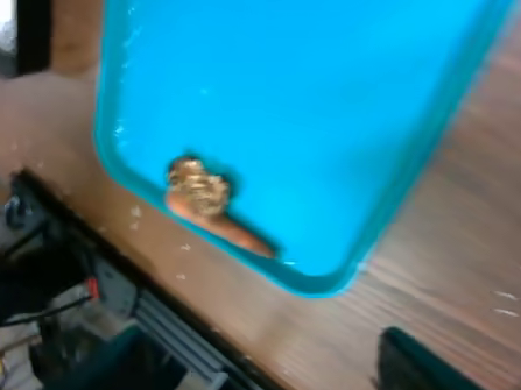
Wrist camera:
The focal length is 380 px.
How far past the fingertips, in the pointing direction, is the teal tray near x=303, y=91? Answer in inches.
Roughly 9.1in ahead of the tips.
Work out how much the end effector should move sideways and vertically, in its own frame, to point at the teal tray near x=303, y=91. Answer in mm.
Go 30mm to the right and 32mm up.
